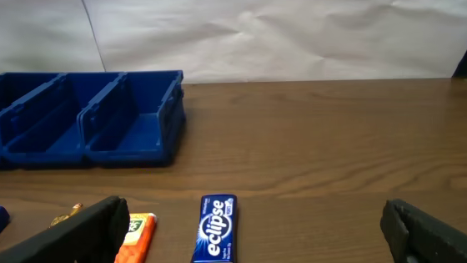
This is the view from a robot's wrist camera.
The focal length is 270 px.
the blue mint box at (218, 234) side relative to gripper (left/right) = left
the blue mint box at (218, 234) distance along gripper axis (millimetres) = 98
up/down move to align with the blue mint box at (218, 234) (tool frame) (millimetres) = down by 146
